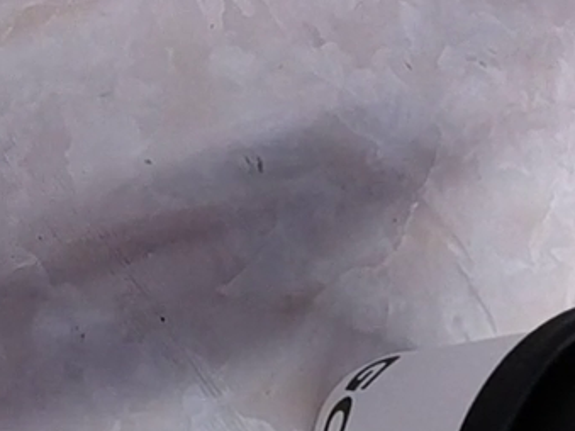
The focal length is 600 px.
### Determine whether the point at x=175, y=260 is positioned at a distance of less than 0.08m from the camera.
No.

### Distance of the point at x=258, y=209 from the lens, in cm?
19.9cm.

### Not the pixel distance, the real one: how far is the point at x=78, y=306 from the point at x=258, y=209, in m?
0.066m.

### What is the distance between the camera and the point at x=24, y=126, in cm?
18.0cm.

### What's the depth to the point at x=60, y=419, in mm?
167mm.

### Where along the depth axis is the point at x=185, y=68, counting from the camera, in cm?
20.0cm.

